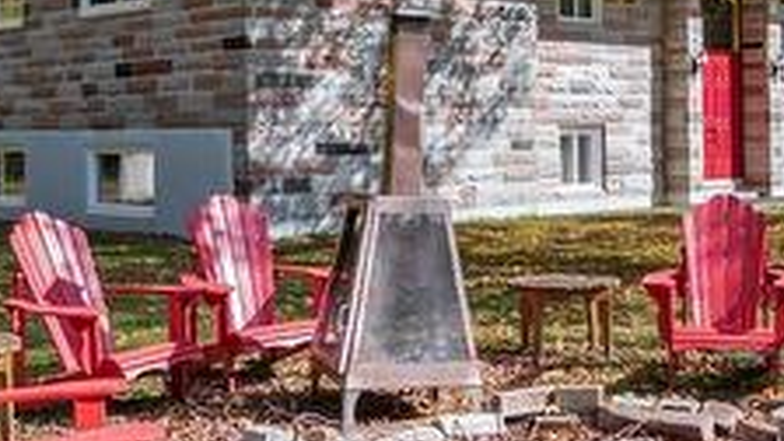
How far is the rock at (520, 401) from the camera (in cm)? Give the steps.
Edges: (493, 408), (552, 398)
Real size ≈ 25.8 cm
Apparent size = √((552 − 493)² + (408 − 398)²) = 60 px
Focal length ≈ 1430 px
Distance = focal length × real size ÷ apparent size = 1430 × 25.8 ÷ 60 = 614.9 cm
